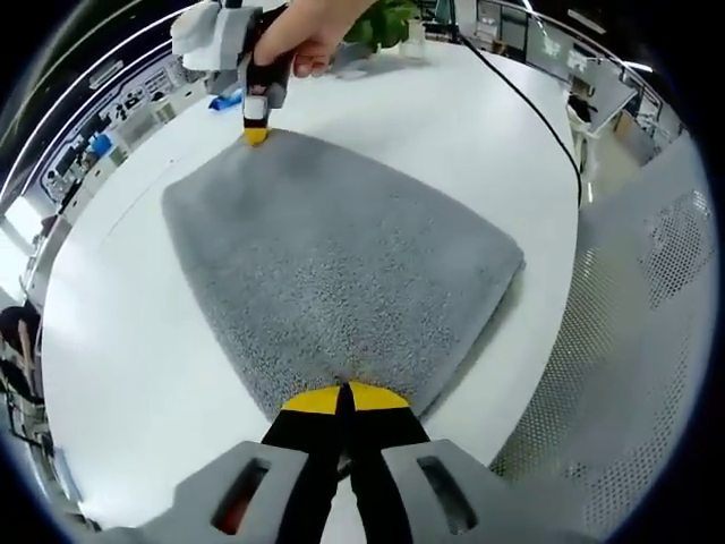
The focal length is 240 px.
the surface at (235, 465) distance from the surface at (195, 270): 15.3 centimetres
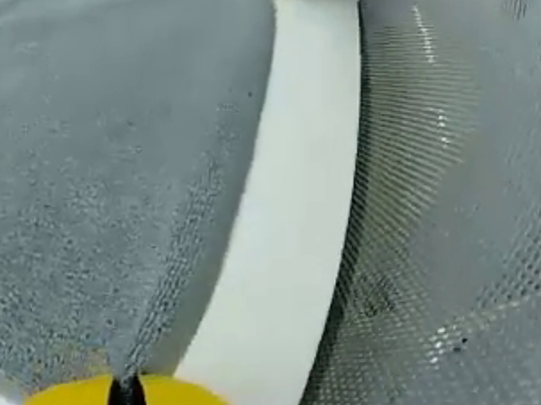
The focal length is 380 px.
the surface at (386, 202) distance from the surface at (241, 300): 8.3 centimetres
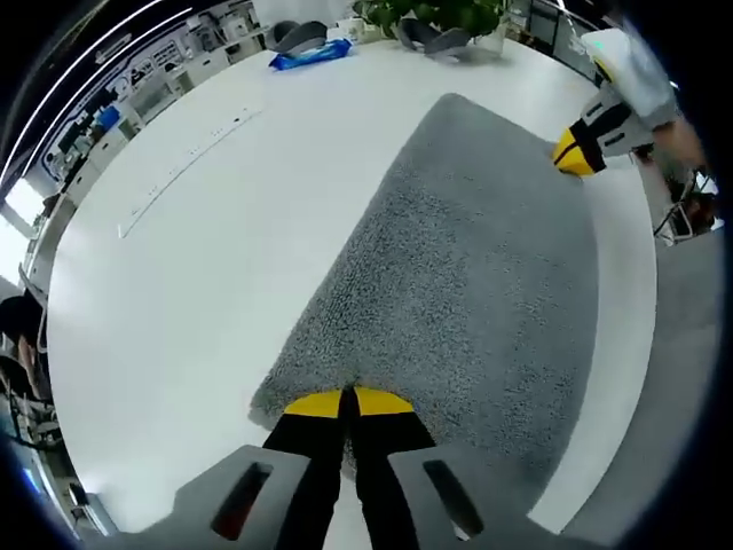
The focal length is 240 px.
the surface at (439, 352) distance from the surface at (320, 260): 9.2 centimetres
